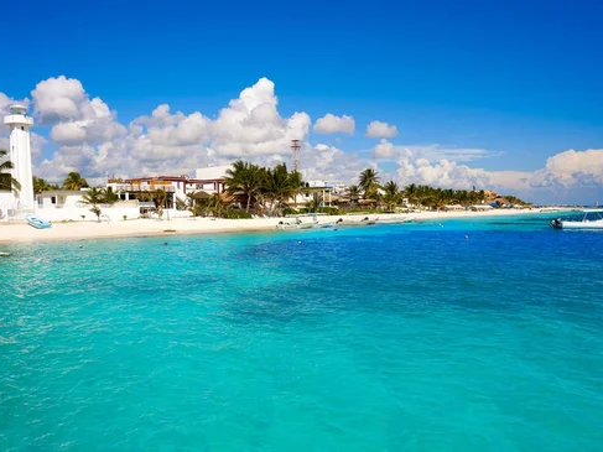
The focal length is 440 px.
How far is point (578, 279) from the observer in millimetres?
21357

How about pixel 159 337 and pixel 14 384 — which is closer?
pixel 14 384

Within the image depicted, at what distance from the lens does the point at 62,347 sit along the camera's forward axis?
35.2ft

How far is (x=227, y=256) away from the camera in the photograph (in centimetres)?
2908

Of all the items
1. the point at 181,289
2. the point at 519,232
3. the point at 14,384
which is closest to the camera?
the point at 14,384

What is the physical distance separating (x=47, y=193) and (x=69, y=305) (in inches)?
1791

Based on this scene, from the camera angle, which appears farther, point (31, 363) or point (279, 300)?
point (279, 300)

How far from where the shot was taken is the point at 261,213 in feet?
222

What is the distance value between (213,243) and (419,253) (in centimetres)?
1713

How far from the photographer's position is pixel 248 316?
46.3ft

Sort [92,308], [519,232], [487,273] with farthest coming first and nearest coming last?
1. [519,232]
2. [487,273]
3. [92,308]

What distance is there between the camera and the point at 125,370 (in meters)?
9.37

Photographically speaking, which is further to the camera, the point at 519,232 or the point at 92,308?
the point at 519,232

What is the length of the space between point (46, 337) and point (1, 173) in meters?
43.6

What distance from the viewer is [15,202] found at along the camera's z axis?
1849 inches

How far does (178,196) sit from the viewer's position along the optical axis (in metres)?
66.5

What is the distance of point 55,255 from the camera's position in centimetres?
2832

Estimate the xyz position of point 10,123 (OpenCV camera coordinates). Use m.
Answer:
(-32.20, -11.36, 47.28)

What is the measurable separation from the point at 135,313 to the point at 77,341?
2963mm

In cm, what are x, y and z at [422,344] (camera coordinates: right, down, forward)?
(305, 300, 1128)

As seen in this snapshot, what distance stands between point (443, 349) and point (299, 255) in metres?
19.9

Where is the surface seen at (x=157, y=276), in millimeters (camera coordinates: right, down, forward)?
(-7001, 2474, 21130)

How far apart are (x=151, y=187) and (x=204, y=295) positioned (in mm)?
46850
